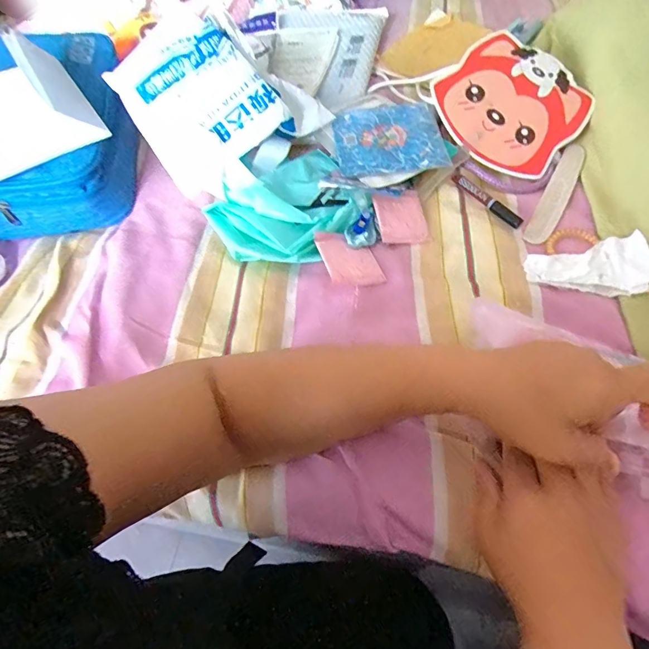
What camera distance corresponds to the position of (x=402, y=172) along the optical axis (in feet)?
1.495

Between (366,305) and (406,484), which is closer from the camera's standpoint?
(406,484)

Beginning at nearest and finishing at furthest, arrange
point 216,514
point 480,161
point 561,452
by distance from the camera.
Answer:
point 561,452, point 216,514, point 480,161

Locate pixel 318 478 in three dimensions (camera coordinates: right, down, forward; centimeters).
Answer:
(-0.5, 12.0, 32.5)

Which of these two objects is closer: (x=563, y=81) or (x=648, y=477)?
(x=648, y=477)

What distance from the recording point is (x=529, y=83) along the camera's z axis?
0.496 meters

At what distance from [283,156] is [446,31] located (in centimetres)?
42.1

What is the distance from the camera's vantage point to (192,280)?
43.7 cm

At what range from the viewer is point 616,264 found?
397 mm

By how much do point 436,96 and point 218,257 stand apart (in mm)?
319

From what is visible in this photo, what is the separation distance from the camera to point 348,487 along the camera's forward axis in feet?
1.051

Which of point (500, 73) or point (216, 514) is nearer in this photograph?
point (216, 514)

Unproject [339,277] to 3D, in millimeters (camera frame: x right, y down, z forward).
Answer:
(14, -46, 404)

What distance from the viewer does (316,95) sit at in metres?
0.546

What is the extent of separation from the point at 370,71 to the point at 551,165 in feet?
0.949

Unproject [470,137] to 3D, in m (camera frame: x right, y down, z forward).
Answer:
(0.170, -0.218, 0.484)

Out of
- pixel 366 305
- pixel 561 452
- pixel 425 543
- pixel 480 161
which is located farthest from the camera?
pixel 480 161

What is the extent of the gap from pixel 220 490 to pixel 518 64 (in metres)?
0.572

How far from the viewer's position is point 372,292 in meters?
0.405

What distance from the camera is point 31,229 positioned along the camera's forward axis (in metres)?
0.507

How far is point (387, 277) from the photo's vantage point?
418 mm

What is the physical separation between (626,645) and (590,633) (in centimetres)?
1.7

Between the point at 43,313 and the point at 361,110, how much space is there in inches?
17.20
